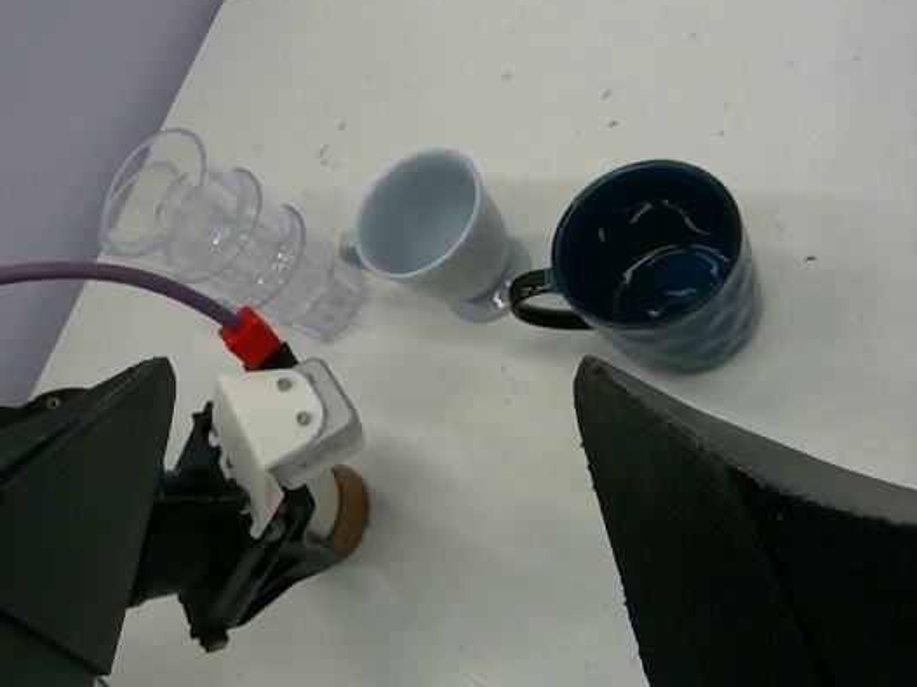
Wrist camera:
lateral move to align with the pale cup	4 cm right
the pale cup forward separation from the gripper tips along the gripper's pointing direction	23 cm
